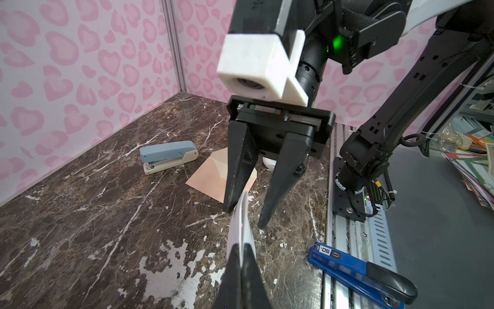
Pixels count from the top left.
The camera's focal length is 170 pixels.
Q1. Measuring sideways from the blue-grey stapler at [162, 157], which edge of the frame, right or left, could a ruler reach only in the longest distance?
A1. right

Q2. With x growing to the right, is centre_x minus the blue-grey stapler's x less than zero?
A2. no

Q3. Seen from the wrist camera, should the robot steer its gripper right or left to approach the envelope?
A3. left

